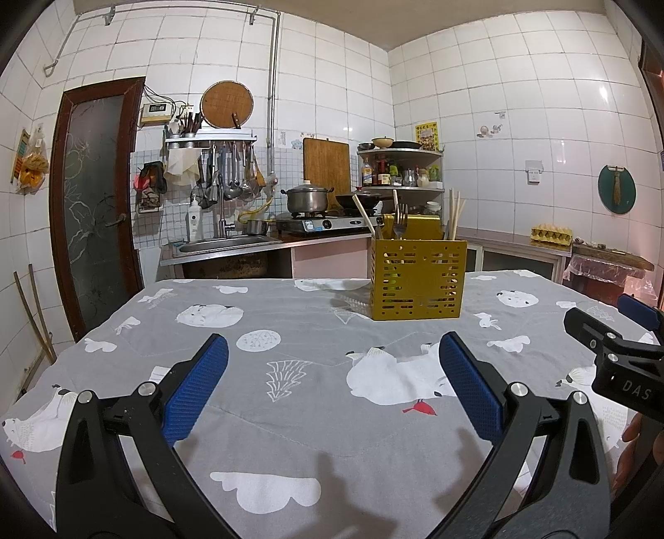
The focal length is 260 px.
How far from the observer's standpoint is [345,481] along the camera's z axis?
13.3 cm

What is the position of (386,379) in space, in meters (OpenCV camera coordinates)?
(0.059, 0.124, 0.253)

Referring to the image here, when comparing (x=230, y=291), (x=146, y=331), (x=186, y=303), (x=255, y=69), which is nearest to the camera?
(x=146, y=331)

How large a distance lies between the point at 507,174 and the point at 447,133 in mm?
659

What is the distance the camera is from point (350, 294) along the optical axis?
1.649ft

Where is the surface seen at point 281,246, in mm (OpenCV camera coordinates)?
(-233, -80, 1168)

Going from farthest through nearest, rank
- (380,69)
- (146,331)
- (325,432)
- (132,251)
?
(380,69) → (132,251) → (146,331) → (325,432)

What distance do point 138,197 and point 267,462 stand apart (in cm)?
158.0

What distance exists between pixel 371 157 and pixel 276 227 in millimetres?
1081

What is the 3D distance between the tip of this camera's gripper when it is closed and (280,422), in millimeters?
130

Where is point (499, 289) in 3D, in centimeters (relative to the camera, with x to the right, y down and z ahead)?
(38.0, 5.8, 49.1)

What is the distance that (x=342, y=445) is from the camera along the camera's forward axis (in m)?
0.168

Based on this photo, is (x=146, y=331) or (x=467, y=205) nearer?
(x=146, y=331)

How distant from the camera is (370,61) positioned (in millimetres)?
1980

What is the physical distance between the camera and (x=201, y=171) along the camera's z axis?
4.397ft

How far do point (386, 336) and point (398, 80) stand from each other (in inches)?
107.99

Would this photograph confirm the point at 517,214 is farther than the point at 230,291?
Yes

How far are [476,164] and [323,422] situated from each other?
2.146 meters

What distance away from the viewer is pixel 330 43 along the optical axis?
1688 millimetres

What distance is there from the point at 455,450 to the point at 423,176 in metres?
2.144

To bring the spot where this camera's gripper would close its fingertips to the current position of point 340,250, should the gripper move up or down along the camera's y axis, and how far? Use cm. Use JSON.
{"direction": "up", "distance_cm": 11.4}

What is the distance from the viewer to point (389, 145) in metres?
1.915

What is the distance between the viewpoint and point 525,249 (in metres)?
1.081

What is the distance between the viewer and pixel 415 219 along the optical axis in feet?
1.426

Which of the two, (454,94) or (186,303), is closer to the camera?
(186,303)

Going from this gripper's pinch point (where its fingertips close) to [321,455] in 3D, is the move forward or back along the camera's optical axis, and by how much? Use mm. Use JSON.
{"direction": "forward", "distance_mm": 27}

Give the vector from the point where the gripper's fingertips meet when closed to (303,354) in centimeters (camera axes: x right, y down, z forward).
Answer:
(-3.5, 7.8, 17.6)
